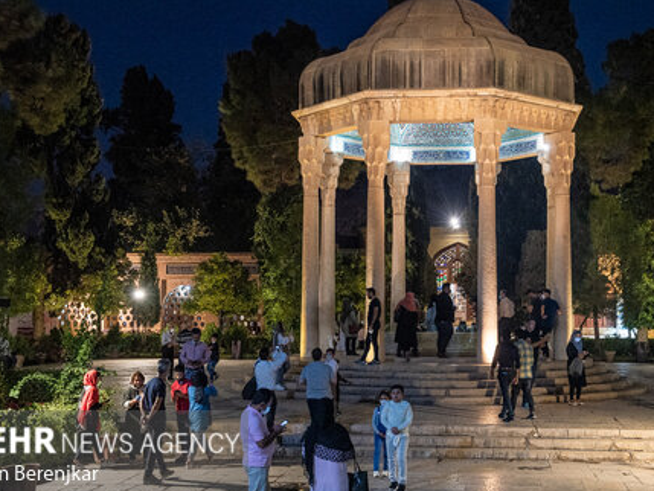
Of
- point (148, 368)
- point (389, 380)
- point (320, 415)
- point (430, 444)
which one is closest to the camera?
point (320, 415)

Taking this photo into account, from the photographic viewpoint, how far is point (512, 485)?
9.99 meters

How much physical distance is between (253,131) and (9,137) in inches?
466

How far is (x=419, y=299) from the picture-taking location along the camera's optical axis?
3956cm

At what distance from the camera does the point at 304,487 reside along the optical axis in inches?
397

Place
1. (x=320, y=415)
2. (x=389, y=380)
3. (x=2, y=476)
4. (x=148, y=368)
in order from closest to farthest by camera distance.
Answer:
1. (x=320, y=415)
2. (x=2, y=476)
3. (x=389, y=380)
4. (x=148, y=368)

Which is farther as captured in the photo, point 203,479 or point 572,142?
point 572,142

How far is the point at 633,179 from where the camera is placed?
3172cm

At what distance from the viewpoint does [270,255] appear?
32.1 metres

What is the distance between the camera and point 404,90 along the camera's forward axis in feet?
55.8

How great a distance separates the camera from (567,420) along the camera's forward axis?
1322 centimetres

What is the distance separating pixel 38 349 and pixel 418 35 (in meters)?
17.9

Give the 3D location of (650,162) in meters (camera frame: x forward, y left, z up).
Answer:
(31.73, -12.29, 3.17)

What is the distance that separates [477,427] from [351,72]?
8272mm

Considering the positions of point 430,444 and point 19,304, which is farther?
point 19,304

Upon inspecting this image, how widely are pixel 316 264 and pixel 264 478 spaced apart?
37.5 feet

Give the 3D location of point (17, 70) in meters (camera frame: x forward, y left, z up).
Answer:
(24.75, 8.71, 4.92)

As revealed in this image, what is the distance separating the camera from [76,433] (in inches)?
460

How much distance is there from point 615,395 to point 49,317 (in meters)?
27.7

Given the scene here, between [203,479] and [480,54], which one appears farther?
[480,54]

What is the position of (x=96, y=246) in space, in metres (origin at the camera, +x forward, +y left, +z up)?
(35.48, 9.39, -0.04)

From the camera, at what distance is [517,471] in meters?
10.9

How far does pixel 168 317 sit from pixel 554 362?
21.8 m
